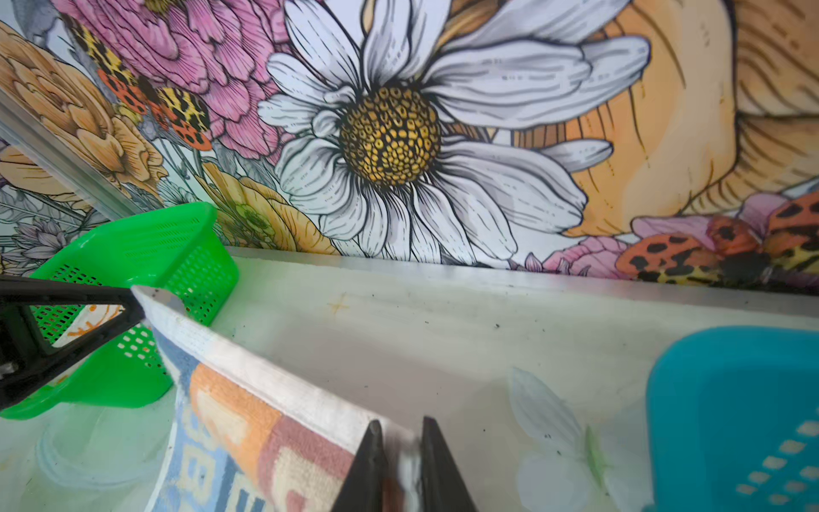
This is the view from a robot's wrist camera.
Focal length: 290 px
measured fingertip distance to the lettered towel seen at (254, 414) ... 8.7 cm
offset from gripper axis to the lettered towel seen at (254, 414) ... 7.1 cm to the left; 3.5 cm down
